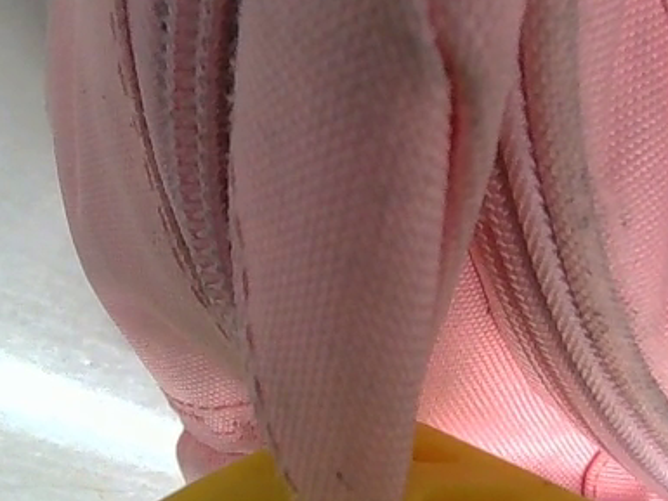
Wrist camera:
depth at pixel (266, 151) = 6 centimeters
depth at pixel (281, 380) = 6 centimeters
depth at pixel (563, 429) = 10 centimeters
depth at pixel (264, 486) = 8 centimeters
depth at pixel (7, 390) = 17 centimeters
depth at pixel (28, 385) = 17 centimeters
